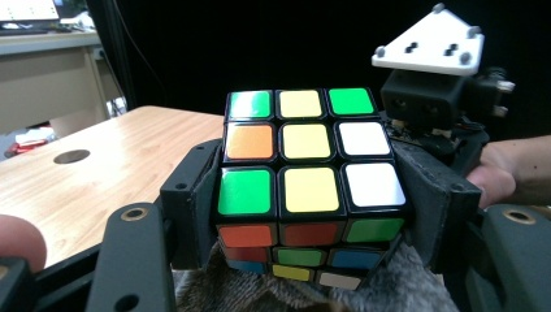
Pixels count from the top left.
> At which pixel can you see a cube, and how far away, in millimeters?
column 306, row 189, 85 millimetres
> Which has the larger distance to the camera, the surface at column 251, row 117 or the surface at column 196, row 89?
surface at column 196, row 89
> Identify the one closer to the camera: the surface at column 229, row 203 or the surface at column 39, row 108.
surface at column 229, row 203
